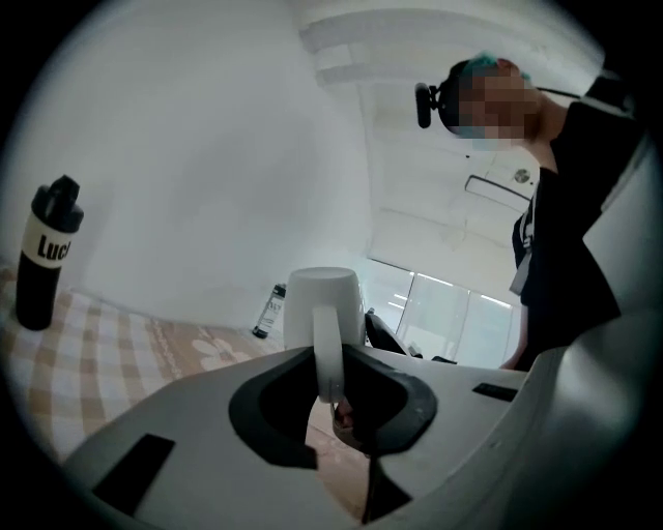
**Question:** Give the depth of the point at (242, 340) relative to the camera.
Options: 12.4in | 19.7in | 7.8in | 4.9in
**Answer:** 19.7in

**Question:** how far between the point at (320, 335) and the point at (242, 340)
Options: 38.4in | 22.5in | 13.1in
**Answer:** 22.5in

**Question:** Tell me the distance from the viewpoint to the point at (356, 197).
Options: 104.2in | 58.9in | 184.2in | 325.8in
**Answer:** 58.9in

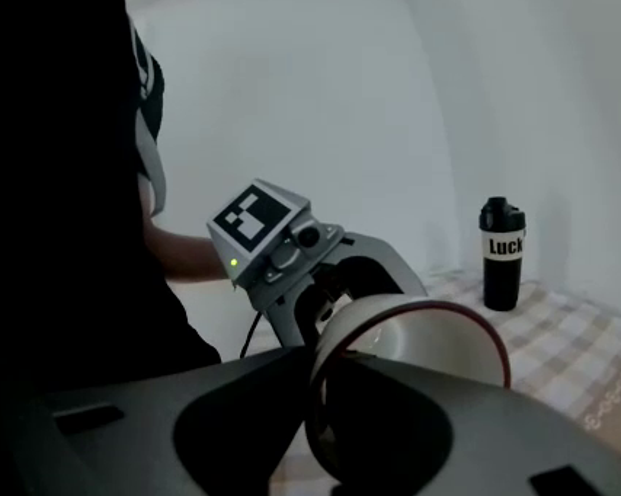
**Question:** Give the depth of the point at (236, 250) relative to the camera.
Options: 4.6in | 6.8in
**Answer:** 6.8in

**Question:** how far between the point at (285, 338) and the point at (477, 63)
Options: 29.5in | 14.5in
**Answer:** 29.5in

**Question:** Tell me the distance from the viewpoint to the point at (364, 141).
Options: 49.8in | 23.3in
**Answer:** 23.3in

